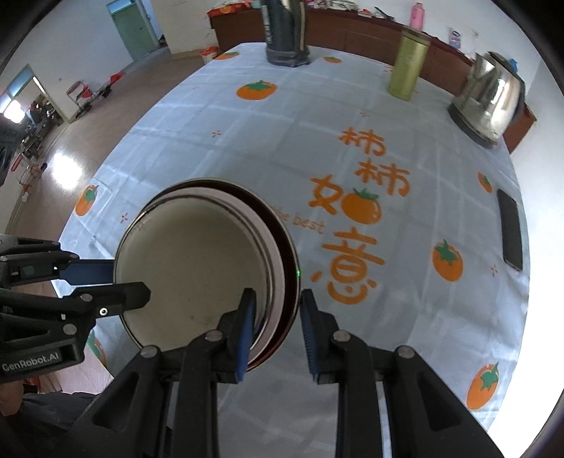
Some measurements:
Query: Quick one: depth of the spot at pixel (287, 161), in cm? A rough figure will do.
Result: 30
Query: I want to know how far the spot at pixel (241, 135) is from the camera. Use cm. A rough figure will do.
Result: 33
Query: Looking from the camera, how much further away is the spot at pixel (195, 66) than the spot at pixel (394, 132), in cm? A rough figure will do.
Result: 186
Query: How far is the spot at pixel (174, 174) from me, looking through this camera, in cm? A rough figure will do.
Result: 32
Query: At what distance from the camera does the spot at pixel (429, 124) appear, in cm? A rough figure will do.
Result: 32
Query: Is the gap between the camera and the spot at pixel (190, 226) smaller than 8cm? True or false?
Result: false
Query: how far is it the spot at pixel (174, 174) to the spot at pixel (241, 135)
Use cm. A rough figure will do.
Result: 13
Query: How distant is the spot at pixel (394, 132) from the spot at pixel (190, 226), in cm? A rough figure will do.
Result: 37
